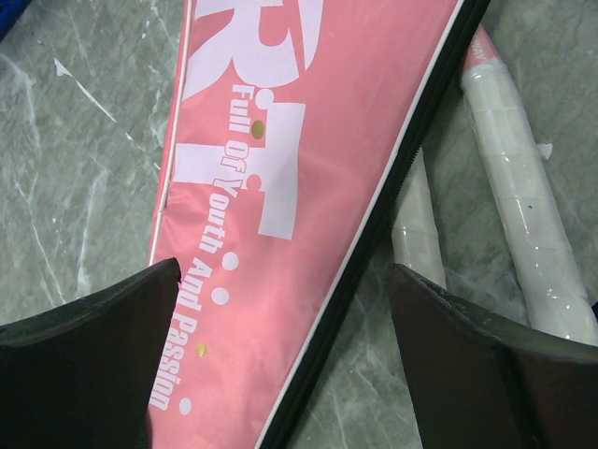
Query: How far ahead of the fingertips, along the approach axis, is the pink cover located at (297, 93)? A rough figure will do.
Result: Approx. 12 cm.
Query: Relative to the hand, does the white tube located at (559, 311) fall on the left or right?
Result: I'd say right.
